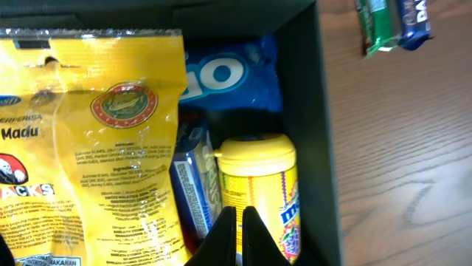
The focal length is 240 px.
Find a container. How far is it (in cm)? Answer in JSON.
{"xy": [256, 157], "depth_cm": 15.5}
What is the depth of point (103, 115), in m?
0.107
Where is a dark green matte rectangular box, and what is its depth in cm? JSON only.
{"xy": [215, 21], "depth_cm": 13.5}
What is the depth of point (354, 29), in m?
0.226
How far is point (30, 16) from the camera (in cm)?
10.2
